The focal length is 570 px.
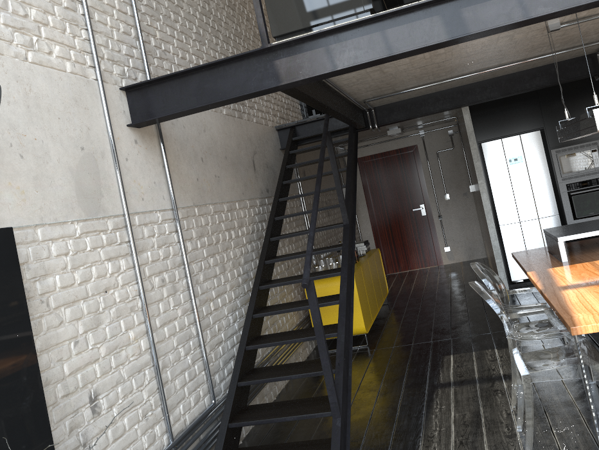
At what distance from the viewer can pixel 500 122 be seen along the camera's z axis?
7.04 metres

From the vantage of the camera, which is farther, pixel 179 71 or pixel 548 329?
pixel 548 329

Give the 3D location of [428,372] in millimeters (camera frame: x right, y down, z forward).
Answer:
(1069, 1216, 4800)

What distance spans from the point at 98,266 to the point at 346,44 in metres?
1.79

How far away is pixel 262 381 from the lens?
3727 millimetres

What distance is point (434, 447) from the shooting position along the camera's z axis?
3471mm

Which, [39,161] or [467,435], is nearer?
[39,161]

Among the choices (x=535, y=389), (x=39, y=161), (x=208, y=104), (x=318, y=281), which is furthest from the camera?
(x=318, y=281)

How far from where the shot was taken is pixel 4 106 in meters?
2.50

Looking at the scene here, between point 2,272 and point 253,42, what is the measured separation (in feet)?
15.7

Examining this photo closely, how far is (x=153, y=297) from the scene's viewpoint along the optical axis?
3.41m

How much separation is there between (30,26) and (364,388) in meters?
3.57

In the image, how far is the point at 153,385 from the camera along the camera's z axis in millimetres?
3257

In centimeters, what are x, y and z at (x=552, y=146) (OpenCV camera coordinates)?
(312, -97, 691)

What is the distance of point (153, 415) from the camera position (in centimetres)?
321

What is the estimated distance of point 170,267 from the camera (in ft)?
12.0

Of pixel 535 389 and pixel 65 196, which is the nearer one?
pixel 65 196

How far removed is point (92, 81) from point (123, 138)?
1.24 feet

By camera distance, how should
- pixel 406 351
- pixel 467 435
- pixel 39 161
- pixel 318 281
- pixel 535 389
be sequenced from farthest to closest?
pixel 318 281 > pixel 406 351 > pixel 535 389 > pixel 467 435 > pixel 39 161

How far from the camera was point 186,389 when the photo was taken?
359 centimetres

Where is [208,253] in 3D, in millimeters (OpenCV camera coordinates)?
(-669, 210, 4227)

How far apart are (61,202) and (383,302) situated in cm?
524

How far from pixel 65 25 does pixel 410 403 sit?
3369 mm
